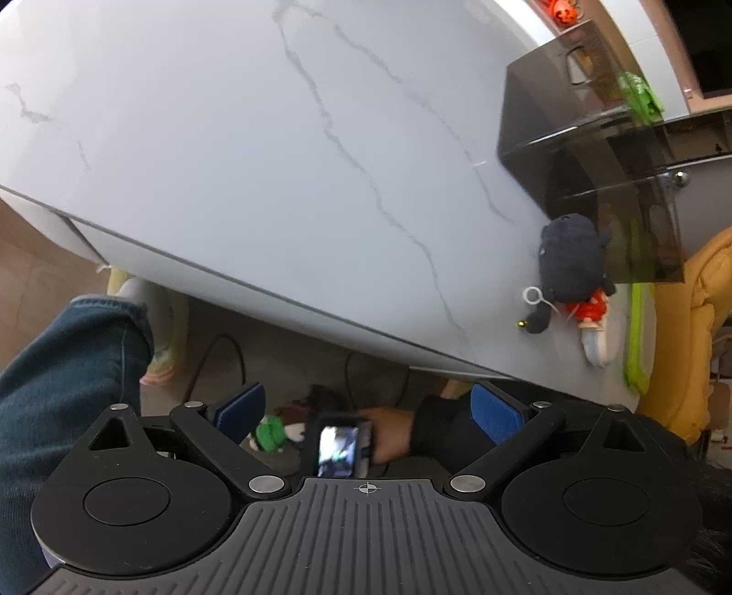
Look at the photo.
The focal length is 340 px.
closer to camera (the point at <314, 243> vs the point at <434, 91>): the point at <314, 243>
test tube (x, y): not found
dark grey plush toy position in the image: <570, 270>
